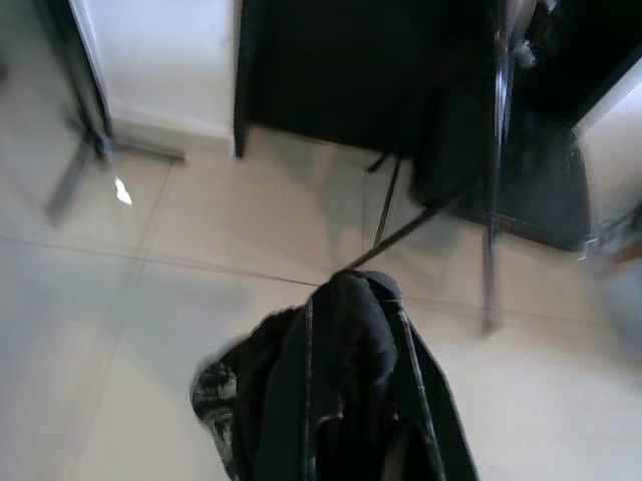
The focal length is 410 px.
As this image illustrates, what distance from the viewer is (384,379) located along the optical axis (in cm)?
7.0

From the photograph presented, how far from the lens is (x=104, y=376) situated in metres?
0.81

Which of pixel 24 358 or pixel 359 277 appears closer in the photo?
pixel 359 277

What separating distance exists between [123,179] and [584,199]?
103.7 cm

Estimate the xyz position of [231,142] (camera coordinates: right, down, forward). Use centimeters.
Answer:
(-24.9, -26.1, 110.9)

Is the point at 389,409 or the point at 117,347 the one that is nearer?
the point at 389,409

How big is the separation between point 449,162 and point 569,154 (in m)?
0.25

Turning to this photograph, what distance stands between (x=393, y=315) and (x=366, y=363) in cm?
2.0

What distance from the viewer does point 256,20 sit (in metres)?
0.86

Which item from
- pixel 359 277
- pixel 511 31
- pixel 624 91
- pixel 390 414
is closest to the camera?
pixel 390 414

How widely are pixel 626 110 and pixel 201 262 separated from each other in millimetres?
1004

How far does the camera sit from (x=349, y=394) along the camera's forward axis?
2.74 inches

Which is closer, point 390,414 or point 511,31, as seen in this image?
point 390,414

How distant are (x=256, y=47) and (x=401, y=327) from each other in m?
0.99

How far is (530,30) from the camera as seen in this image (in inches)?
25.37

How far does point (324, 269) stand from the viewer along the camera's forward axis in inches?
39.15

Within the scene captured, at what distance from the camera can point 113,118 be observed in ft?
3.44

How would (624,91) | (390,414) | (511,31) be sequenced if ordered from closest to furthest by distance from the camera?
(390,414), (511,31), (624,91)

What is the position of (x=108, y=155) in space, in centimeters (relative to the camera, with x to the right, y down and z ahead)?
(-54.2, -21.1, 103.2)

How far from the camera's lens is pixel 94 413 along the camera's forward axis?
78.0 centimetres

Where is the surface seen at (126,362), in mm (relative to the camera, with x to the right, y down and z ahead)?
(-395, 249, 821)

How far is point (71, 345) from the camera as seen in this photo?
2.673ft

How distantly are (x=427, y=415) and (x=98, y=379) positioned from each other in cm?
90.0
